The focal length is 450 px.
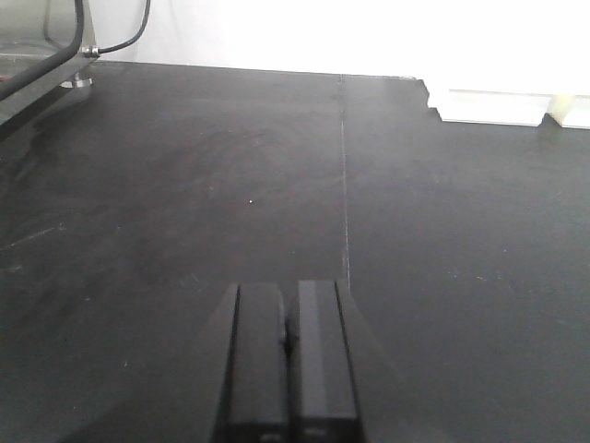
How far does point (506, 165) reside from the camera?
524 millimetres

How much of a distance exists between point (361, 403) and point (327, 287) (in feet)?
0.12

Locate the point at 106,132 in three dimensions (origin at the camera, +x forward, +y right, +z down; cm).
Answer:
(57.4, -22.5, -8.8)

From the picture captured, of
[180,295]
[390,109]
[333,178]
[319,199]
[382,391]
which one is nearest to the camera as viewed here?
[382,391]

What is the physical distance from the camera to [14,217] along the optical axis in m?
0.41

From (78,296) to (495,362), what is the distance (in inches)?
11.39

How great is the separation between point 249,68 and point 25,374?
64.6 centimetres

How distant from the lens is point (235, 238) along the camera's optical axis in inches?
15.61

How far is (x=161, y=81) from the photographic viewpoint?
743mm

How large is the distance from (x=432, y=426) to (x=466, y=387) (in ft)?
0.81

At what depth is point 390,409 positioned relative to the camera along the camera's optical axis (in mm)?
68

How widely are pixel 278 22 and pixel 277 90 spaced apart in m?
0.14

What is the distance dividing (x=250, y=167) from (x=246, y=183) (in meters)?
0.04

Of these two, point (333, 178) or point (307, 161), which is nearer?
point (333, 178)

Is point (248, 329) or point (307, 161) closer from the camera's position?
point (248, 329)

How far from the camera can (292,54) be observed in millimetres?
799

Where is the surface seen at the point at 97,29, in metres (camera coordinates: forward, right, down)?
(0.781, -0.322, -0.297)

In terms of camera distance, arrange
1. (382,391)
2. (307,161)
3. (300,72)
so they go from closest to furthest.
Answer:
(382,391)
(307,161)
(300,72)

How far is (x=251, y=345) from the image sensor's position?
87 millimetres

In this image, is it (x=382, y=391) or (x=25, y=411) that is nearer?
(x=382, y=391)

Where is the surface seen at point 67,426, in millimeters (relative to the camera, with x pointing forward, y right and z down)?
(249, -119, 123)

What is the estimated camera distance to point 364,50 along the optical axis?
78.1 cm

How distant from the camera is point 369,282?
35.3 cm
